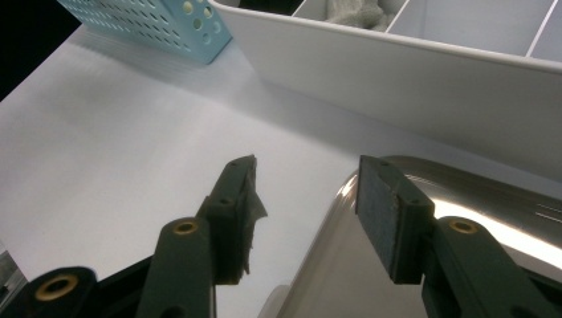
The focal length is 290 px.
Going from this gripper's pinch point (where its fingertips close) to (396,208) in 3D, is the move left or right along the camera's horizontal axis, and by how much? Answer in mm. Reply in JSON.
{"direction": "right", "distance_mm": 21}

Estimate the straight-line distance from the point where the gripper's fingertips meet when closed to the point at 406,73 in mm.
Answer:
69

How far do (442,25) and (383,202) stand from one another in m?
0.163

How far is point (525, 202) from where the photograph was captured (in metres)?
0.134

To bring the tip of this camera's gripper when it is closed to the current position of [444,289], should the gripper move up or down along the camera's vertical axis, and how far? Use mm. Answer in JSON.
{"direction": "down", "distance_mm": 23}

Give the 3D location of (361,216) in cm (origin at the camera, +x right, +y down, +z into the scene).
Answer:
(2.7, 1.9, 9.7)

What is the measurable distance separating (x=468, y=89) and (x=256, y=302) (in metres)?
0.149

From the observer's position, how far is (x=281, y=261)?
168mm

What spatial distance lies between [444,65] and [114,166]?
0.257m

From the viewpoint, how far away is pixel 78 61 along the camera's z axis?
36.3 centimetres

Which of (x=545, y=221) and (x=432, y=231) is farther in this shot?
(x=545, y=221)

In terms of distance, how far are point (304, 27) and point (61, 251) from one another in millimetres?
249

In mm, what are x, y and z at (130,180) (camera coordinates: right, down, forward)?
(-125, 18, 239)

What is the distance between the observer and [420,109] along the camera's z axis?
150mm

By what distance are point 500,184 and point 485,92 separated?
56 mm

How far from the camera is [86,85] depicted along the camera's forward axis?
33.1 cm

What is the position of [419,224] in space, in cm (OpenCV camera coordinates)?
(3.4, 1.6, 7.1)

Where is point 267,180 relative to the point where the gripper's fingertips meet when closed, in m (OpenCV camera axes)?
(-0.018, 0.008, 0.084)

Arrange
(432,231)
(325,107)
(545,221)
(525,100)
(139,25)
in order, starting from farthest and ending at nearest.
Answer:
(139,25), (325,107), (545,221), (525,100), (432,231)

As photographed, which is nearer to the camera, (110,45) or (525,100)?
(525,100)

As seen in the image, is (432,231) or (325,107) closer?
(432,231)

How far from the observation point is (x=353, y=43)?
0.134 m

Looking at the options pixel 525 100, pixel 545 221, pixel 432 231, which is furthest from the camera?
pixel 545 221

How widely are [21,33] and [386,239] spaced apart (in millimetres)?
581

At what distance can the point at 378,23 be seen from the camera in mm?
181

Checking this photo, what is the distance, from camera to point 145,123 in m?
0.267

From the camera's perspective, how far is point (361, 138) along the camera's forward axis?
188 millimetres
